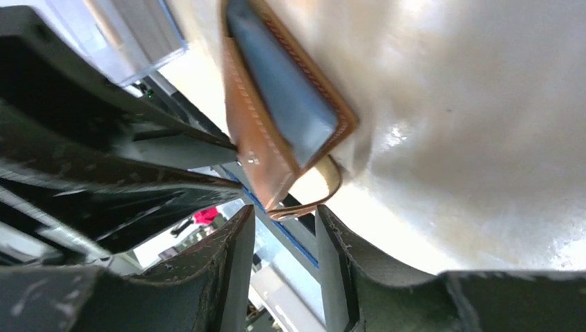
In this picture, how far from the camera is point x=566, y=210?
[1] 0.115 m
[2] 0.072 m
2
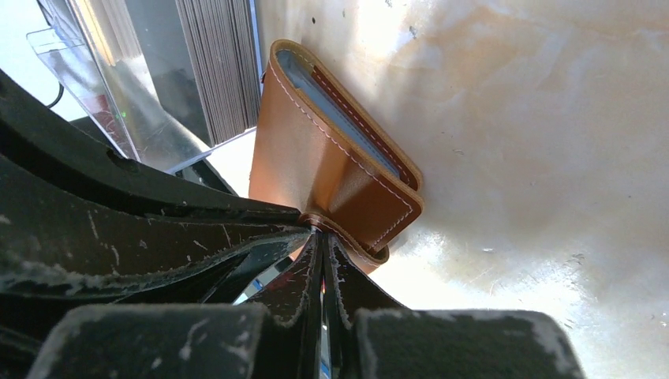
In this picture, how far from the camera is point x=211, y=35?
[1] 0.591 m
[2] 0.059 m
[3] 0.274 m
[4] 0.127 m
4
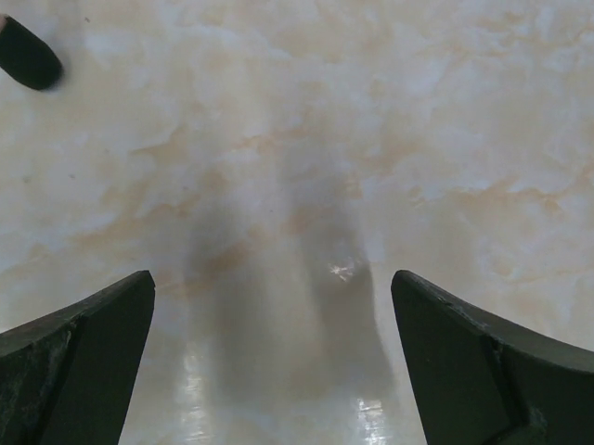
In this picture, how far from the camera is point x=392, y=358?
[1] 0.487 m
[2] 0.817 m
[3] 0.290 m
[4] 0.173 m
4
